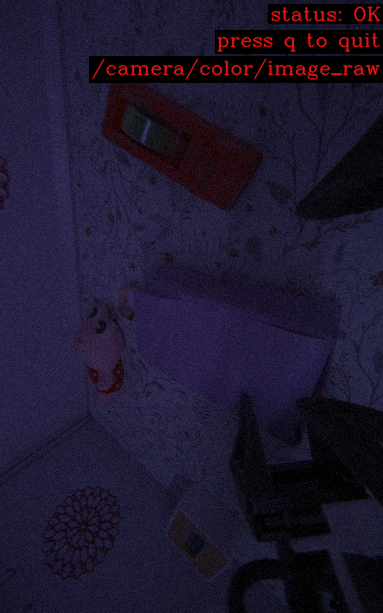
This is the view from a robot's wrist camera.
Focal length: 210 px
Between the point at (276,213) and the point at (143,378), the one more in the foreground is the point at (276,213).
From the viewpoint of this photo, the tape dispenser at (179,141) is 20.5 centimetres away.
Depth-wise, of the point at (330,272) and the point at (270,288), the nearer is the point at (330,272).
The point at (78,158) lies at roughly 37.2 centimetres from the camera.
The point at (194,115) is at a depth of 20.5 centimetres.
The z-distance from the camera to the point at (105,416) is 65.4 centimetres.
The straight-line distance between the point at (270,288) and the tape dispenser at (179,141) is 17.6 centimetres.
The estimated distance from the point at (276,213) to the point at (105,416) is 68.7 centimetres.
